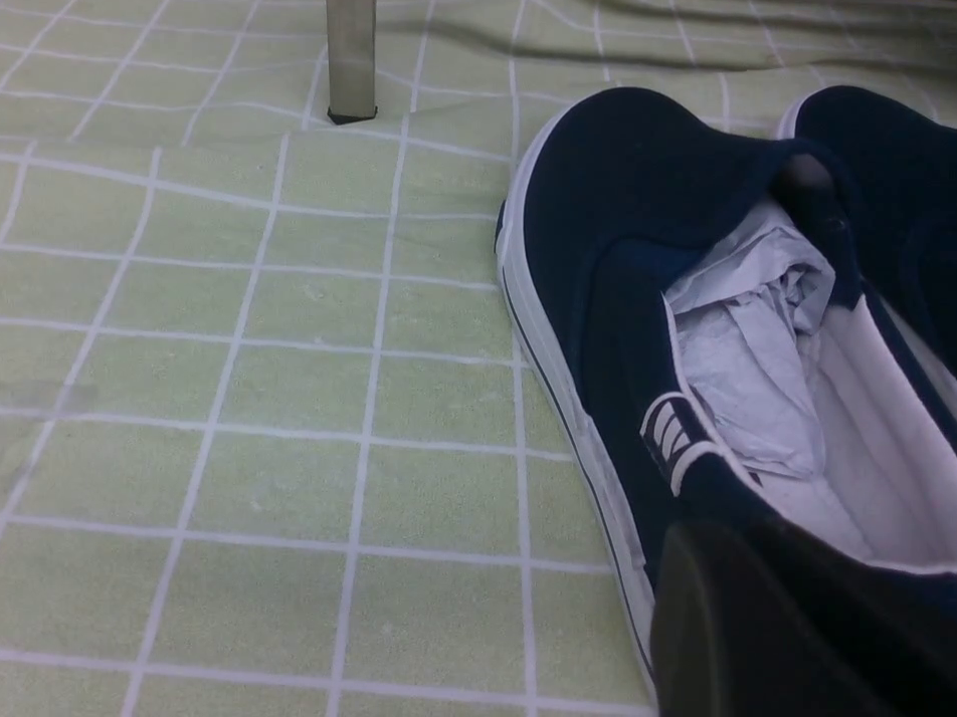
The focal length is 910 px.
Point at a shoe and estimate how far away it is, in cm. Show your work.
Pixel: (862, 454)
Endpoints: (574, 451), (896, 330)
Apparent size = √((896 − 574)² + (451 − 330)²) = 344 px
Physical size ≈ 9.4 cm
Depth = focal length × physical size / apparent size = 910 × 9.4 / 344 = 24.9 cm
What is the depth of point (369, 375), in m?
0.305
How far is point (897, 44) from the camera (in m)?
0.499
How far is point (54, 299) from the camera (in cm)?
32.5
